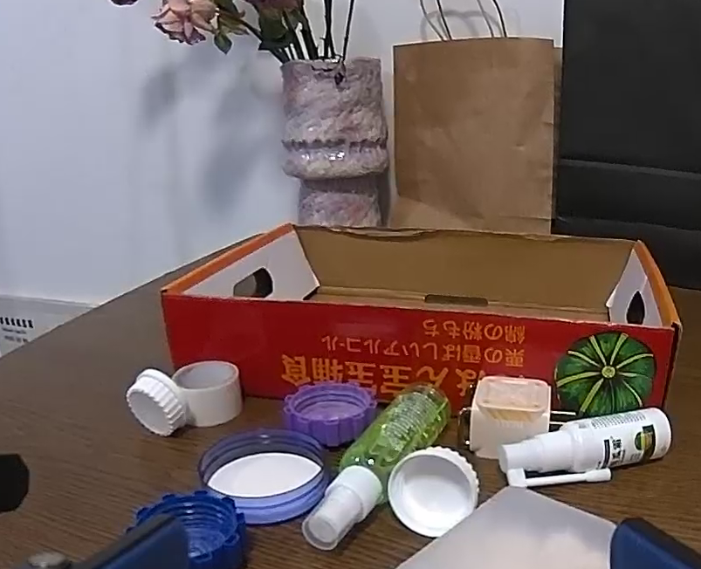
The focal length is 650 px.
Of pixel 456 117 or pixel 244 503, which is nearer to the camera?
pixel 244 503

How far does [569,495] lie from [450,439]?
84 mm

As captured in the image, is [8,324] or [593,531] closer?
[593,531]

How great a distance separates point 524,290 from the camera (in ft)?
1.929

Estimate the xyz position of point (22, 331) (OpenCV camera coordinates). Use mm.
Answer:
(-734, 84, 1316)

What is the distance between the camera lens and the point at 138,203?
1093mm

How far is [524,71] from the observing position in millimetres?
725

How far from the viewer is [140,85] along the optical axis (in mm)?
1025

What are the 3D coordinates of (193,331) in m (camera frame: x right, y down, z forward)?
(-0.107, 0.030, 0.434)

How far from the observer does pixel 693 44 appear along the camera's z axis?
1.938 feet

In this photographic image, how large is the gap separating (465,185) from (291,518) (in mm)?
557

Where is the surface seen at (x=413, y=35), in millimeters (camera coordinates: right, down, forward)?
(78, -336, 824)

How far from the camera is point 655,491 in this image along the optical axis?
0.997ft

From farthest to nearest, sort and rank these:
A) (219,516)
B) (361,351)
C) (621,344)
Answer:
(361,351) → (621,344) → (219,516)

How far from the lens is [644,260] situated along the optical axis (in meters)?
0.490

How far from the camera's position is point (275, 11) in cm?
77.5

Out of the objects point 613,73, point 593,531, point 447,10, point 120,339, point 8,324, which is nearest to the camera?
point 593,531

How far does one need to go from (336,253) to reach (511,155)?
260 millimetres

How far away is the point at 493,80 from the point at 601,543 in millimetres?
633

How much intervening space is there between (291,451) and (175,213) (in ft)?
2.574

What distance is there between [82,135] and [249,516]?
1.003 m

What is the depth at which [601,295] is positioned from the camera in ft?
1.851

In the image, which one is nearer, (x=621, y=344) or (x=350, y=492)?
(x=350, y=492)
